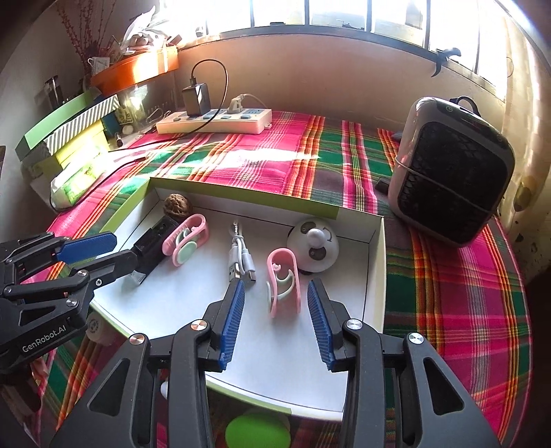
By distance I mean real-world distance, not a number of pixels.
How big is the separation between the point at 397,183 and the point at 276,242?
0.130 m

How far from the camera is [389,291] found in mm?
149

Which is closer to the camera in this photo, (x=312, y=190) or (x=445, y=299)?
(x=445, y=299)

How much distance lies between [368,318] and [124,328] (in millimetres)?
189

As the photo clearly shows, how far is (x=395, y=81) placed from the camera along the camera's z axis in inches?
12.67

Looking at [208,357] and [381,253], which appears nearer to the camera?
[208,357]

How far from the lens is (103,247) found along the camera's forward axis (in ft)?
0.453

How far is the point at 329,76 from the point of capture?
37.7cm

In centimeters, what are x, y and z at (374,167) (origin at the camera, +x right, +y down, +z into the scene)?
(14.3, -9.1, 26.9)

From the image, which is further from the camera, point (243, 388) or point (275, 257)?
point (275, 257)

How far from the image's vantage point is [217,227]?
0.645 ft

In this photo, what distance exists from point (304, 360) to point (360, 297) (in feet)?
0.206

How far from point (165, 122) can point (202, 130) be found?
0.105 meters

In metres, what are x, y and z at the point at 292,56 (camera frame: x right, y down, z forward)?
(0.043, -0.406, 0.368)

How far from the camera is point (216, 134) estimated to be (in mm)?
347

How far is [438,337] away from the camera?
0.381 ft

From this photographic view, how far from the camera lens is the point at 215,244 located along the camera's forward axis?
184 mm
